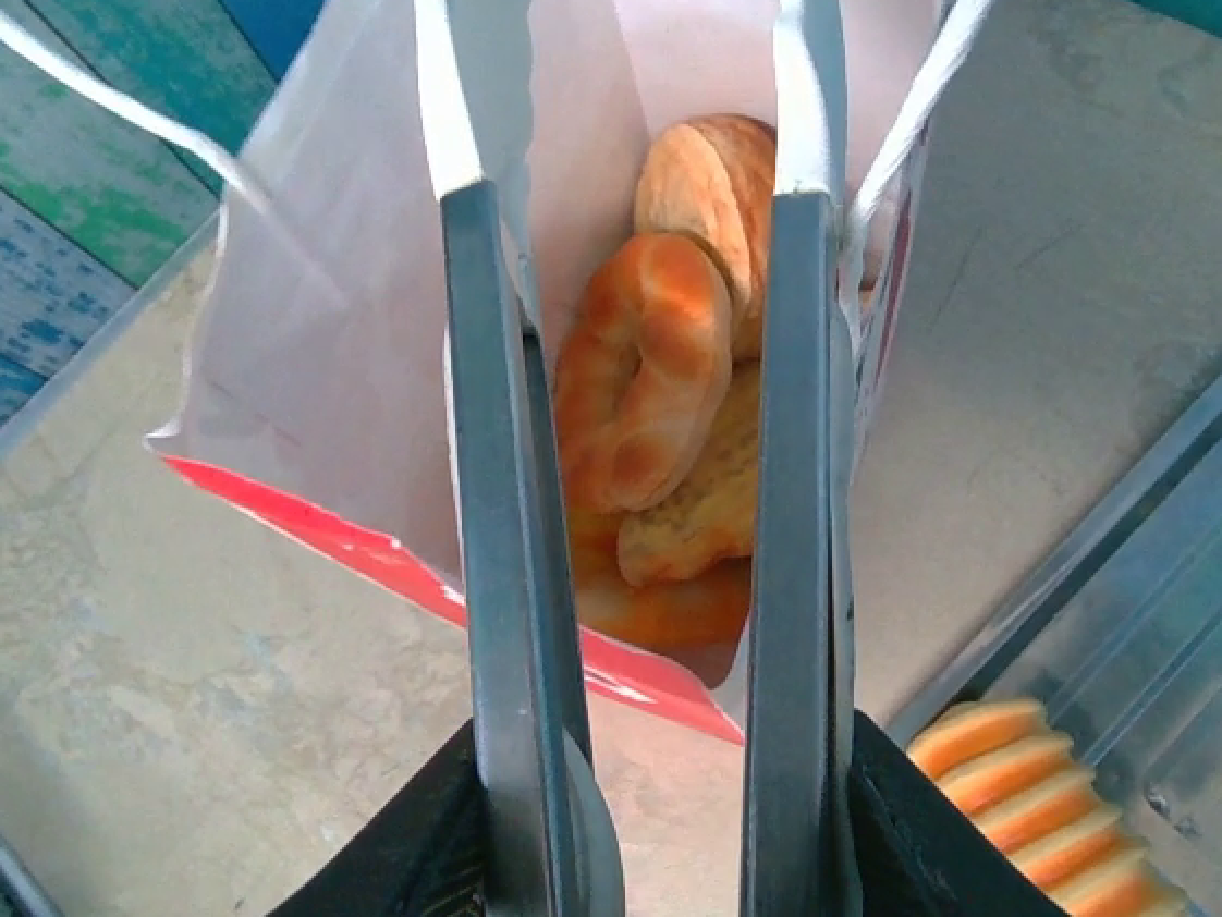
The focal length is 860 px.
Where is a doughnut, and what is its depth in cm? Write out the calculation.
Position in the image: (641, 382)
Opposite edges: (641, 236), (641, 508)
Apparent size = 508 - 236 = 272 px
Actual size: about 9.6 cm
Distance = focal length * actual size / apparent size = 860 * 9.6 / 272 = 30.4 cm
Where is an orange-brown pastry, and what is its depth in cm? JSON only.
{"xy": [709, 168], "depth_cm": 29.3}
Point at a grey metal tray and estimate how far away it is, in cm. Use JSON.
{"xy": [1179, 637], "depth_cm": 35.9}
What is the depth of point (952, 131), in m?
0.458
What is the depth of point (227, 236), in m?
0.171
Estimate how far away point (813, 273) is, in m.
0.093
